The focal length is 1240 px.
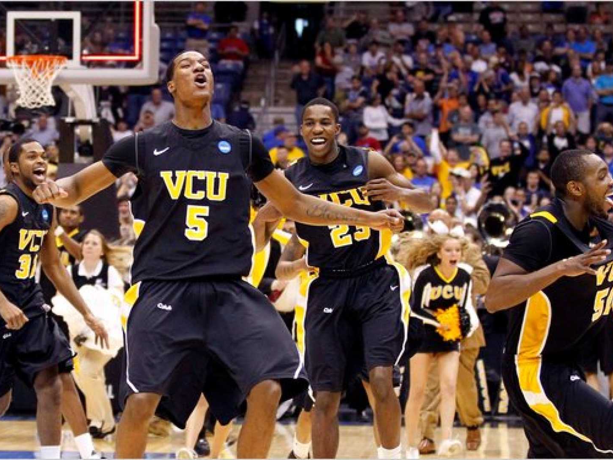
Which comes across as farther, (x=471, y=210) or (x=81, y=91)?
(x=471, y=210)

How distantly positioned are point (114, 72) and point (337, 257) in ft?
17.5

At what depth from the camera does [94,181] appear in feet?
19.1

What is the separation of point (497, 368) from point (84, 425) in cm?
553

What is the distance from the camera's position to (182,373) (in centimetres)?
577

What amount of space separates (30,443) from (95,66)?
4343mm

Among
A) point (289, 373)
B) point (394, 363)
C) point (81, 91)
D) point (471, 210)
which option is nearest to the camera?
point (289, 373)

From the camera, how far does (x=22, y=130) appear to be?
1770 cm

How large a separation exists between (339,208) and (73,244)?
18.8 ft

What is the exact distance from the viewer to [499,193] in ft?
55.9

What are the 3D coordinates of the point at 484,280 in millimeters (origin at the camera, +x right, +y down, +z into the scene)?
(1686, 482, 11757)

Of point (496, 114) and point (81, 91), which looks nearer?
point (81, 91)

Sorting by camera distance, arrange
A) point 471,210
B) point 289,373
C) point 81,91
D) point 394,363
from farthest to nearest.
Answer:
point 471,210, point 81,91, point 394,363, point 289,373

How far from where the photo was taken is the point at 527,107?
1945cm

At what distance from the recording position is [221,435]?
9.21 metres

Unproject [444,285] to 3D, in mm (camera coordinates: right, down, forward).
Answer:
(1226, 489, 11030)

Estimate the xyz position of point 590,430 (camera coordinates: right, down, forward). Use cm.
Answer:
(132, 94, 578)

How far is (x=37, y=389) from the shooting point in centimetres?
822

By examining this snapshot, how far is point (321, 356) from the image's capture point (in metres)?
7.64

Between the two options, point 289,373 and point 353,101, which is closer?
point 289,373

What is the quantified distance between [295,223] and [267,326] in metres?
2.43

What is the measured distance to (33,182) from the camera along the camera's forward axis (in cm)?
822

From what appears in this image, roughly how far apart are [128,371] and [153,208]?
2.48 feet
